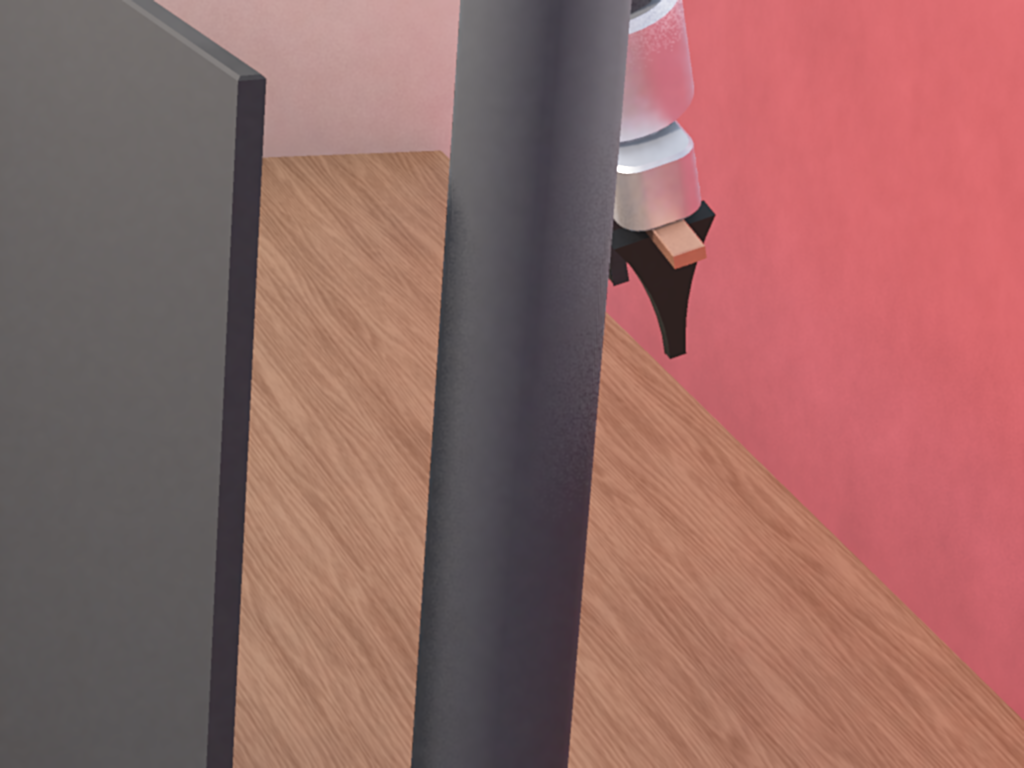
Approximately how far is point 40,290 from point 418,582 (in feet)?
2.19

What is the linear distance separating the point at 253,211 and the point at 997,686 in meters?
1.02

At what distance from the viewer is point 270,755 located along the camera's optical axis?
5.109 feet

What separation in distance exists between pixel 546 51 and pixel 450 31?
1.40 meters

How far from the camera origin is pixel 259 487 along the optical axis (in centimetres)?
182.4

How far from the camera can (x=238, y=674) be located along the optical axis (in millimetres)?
1627

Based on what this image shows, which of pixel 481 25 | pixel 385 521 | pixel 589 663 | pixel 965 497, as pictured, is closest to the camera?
pixel 481 25

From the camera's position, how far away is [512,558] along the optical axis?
98.4 centimetres

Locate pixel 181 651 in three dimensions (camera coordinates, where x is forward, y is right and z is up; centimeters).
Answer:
(101.8, -9.1, -7.4)

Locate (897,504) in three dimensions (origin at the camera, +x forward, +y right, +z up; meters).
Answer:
(2.003, 0.209, -0.065)

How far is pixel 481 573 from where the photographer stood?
98.7cm

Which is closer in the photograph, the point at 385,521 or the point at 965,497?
the point at 385,521

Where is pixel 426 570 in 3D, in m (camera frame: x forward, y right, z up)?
(1.005, -0.023, -0.051)

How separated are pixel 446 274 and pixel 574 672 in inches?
4.85

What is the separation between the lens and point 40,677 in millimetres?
1121

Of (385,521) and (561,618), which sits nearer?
(561,618)

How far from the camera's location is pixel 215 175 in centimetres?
96.0

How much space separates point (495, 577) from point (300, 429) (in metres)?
0.92

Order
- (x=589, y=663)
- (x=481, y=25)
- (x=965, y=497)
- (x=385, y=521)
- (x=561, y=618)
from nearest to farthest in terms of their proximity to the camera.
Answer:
1. (x=481, y=25)
2. (x=561, y=618)
3. (x=589, y=663)
4. (x=385, y=521)
5. (x=965, y=497)

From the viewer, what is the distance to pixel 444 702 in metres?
1.01

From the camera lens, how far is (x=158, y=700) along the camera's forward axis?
3.402 ft

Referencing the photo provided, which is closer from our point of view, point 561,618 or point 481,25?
point 481,25

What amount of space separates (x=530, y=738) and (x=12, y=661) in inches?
8.20
